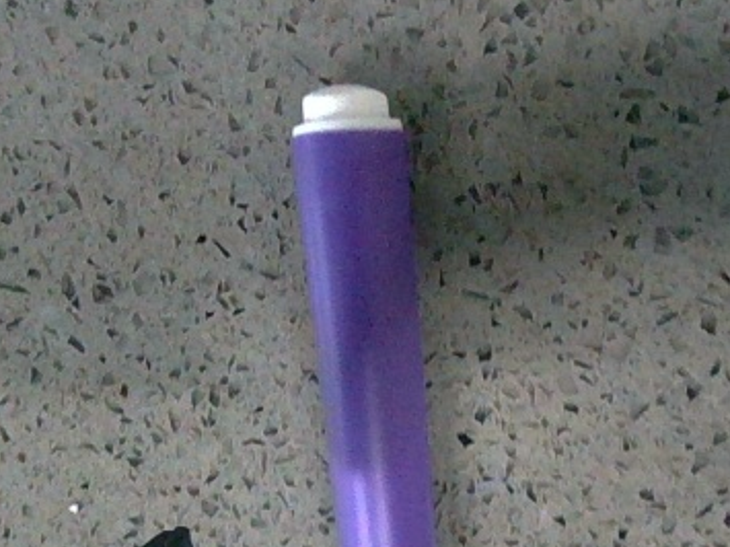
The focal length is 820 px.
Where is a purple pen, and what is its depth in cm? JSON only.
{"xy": [348, 147], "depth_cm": 10.6}
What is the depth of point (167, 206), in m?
0.125
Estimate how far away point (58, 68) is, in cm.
12.3
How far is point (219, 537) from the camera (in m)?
0.136
